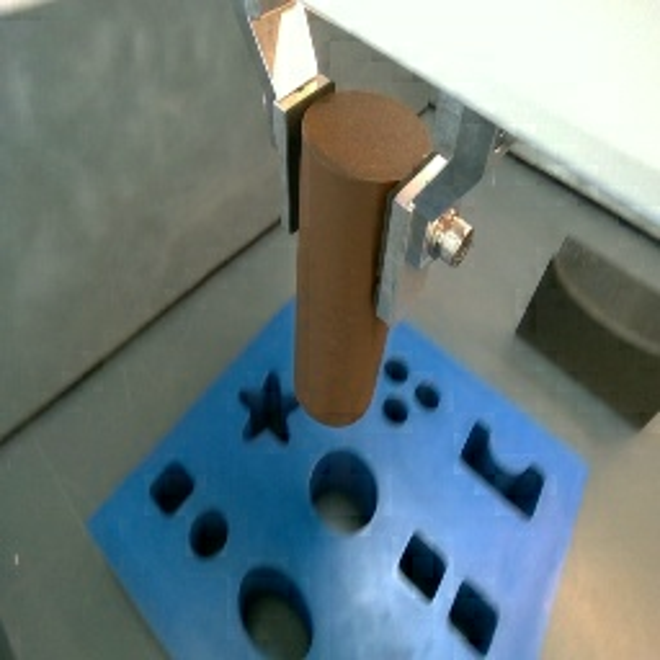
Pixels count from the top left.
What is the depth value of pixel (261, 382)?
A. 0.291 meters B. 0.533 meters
A
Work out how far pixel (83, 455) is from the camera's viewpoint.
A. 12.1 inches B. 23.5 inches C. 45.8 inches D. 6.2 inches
A
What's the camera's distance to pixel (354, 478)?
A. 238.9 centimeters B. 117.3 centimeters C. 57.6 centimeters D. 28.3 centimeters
D
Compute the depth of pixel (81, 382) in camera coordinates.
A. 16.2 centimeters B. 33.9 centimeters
B
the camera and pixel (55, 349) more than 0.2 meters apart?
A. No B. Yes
B
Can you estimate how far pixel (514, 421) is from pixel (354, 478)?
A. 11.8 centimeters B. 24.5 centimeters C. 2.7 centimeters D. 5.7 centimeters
A
